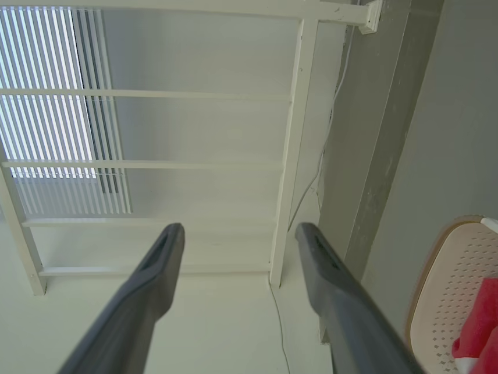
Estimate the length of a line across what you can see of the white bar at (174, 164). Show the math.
Physical size ≈ 84.7 cm
Edge pixels: (1, 163), (281, 166)
Size in the image = √((281 - 1)² + (166 - 163)²) = 280 px
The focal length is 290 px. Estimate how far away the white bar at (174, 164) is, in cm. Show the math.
Distance from the camera = focal length · physical size / size in the image = 290 · 84.7 / 280 = 87.7 cm
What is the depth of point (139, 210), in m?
1.191
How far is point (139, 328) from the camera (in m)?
0.075
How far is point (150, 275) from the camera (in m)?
0.088
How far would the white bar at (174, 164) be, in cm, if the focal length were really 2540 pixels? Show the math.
Distance from the camera = focal length · physical size / size in the image = 2540 · 84.7 / 280 = 768.4 cm
